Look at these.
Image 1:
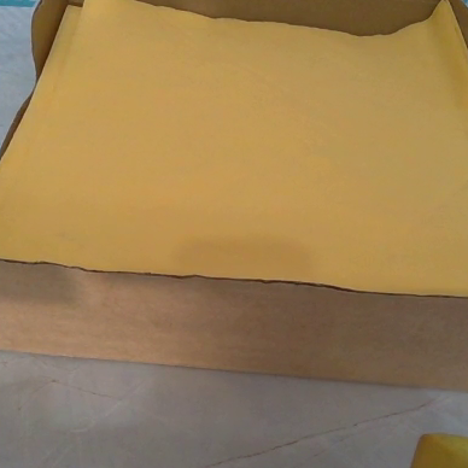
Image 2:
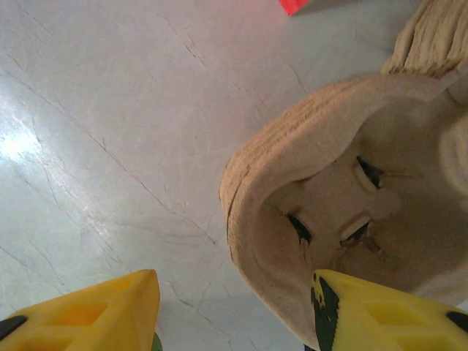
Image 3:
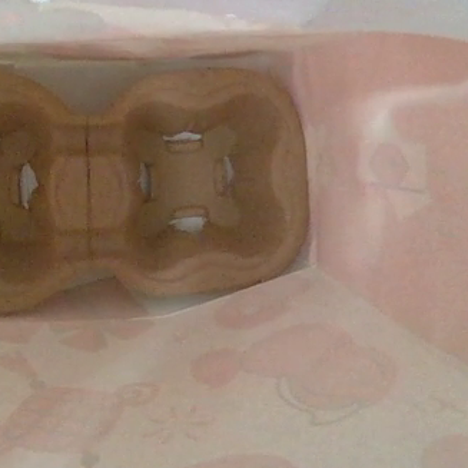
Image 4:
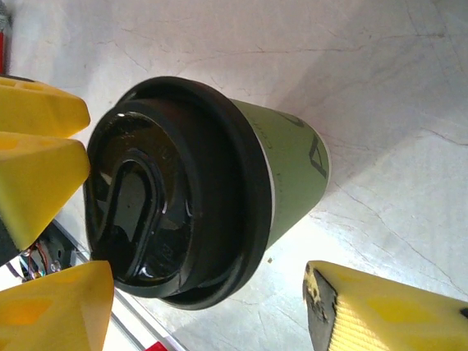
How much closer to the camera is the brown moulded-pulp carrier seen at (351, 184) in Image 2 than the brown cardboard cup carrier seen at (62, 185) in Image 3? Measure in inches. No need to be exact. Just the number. 5
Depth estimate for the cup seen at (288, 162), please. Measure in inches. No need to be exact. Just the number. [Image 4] 5
